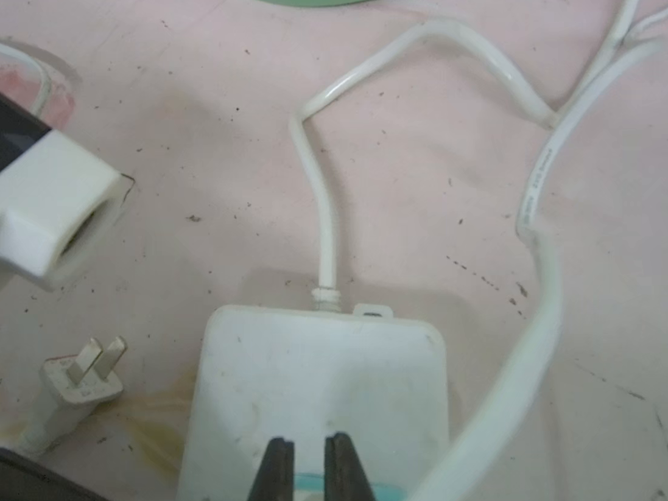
The 3D distance between the spot at [362, 155] and the spot at [413, 268] comes to 54 mm.
In the real scene, the spot at [159, 296] and the spot at [386, 142] are separated by 120 mm, point to point.
From the spot at [634, 497] to the spot at [212, 452] it is 137 mm.
The depth at the spot at [386, 142] is 190 mm.
The camera's distance to the spot at [362, 155] comes out to 188 mm.
The camera is separated from the spot at [367, 288] by 168 mm.
Between the spot at [212, 452] and the spot at [413, 268], the one more in the foreground is the spot at [212, 452].
